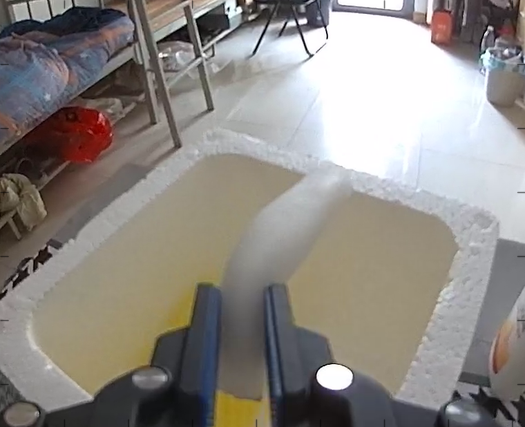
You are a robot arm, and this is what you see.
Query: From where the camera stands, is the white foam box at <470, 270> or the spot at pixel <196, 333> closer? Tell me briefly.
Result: The spot at pixel <196, 333> is in front.
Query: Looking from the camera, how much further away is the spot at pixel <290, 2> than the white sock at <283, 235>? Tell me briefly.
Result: The spot at pixel <290, 2> sits 2.473 meters further back.
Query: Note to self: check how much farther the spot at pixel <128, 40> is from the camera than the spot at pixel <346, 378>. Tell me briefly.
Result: The spot at pixel <128, 40> is 1.652 meters farther back.
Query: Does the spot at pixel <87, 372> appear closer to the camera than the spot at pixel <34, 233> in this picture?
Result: Yes
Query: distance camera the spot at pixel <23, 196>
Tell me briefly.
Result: 1.500 meters or so.
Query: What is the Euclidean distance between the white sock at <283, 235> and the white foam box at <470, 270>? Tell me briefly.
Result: Just about 0.084 meters.
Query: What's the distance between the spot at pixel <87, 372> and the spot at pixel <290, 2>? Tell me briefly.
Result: 2.867 meters or so.
